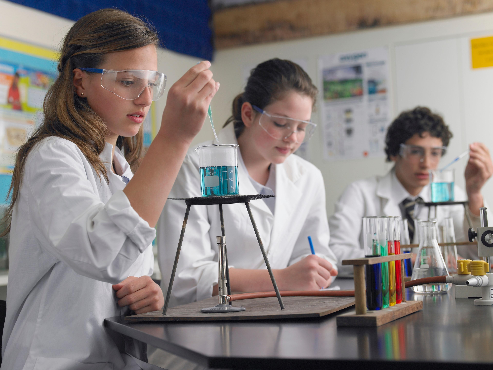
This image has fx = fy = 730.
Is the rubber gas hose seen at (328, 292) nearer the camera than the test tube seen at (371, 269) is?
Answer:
no
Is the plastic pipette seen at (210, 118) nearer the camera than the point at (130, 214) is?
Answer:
no
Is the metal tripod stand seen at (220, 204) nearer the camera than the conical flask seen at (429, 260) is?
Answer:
yes
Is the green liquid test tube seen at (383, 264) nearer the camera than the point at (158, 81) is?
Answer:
yes
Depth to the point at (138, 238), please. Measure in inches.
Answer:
roughly 44.8 in
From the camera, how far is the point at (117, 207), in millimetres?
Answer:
roughly 1125 mm
